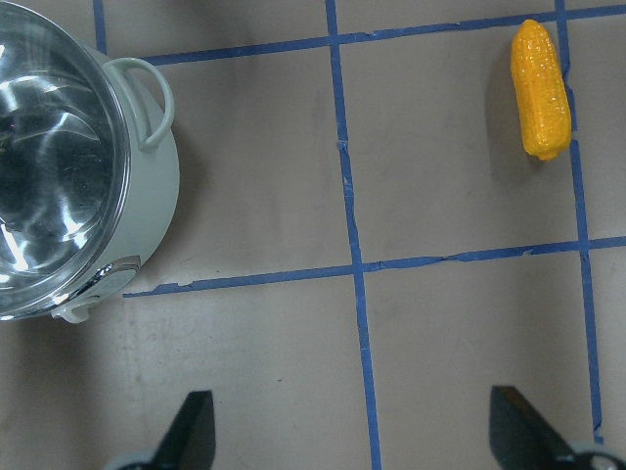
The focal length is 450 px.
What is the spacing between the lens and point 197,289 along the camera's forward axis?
477 mm

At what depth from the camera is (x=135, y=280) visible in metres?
0.477

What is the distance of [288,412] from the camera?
480 mm

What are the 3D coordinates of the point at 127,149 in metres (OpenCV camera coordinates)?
(-0.148, -0.064, 0.349)

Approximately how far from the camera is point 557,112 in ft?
1.399

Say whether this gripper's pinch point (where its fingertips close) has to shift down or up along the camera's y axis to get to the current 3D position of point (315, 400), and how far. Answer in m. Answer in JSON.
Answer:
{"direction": "down", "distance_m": 0.119}

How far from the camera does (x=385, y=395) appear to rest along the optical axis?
0.478 m

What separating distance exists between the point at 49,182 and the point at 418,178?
0.366 meters

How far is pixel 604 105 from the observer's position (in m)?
0.467

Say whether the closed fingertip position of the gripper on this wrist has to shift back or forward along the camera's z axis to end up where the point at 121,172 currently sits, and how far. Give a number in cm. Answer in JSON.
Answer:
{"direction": "forward", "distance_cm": 19.0}

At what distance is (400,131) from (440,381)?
266 mm

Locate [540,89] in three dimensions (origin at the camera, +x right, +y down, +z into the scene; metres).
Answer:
(0.210, -0.135, 0.429)

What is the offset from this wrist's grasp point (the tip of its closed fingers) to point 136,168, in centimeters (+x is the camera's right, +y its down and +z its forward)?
(-15.5, -11.0, 19.7)

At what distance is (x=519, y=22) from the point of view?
0.465 meters

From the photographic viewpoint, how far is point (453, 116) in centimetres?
46.9

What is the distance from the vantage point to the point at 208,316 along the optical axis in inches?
18.82

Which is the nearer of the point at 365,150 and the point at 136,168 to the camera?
the point at 136,168

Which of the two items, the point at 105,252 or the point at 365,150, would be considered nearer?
the point at 105,252

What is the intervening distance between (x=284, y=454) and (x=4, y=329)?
32.8 cm

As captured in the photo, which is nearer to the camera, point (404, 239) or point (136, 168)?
point (136, 168)

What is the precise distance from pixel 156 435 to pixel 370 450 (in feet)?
0.748

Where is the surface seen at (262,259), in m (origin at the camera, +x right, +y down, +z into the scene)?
(-0.059, 0.029, 0.476)

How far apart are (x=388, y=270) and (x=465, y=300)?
86mm

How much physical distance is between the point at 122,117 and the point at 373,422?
0.380 meters

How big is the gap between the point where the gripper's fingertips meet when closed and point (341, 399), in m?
0.340
